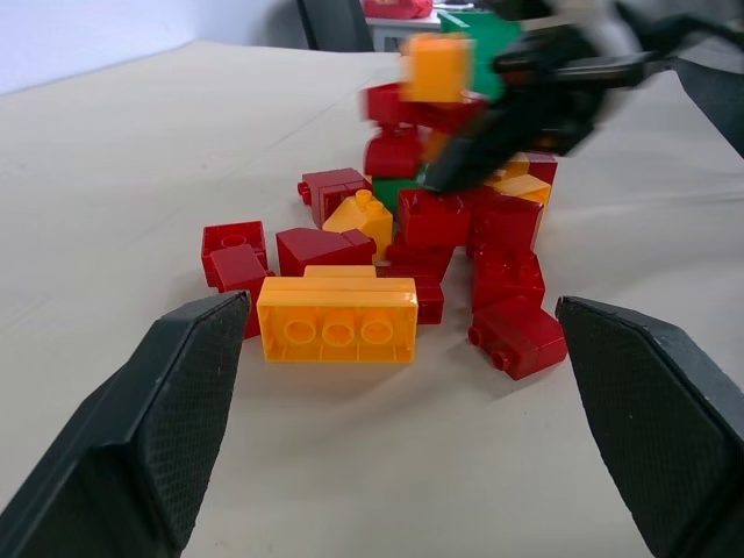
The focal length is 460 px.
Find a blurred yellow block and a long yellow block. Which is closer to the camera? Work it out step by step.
Blurred yellow block: at (437, 64), depth ≈ 19.4 cm
Long yellow block: at (337, 319), depth ≈ 15.7 cm
Compare the depths: 15.7 < 19.4
Answer: long yellow block
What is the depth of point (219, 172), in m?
0.34
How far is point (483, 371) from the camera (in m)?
0.17
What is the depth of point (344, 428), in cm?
14.8
